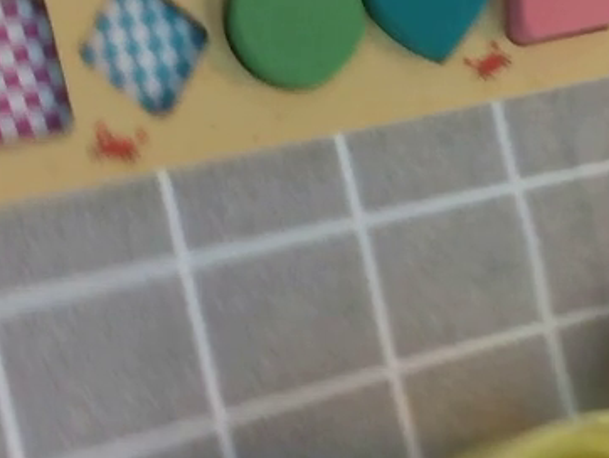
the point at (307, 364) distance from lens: 0.267 metres
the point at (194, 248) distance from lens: 0.263 metres
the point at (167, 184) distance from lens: 0.262 metres
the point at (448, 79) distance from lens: 0.271 metres
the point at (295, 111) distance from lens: 0.259 metres
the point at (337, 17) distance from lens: 0.256 metres
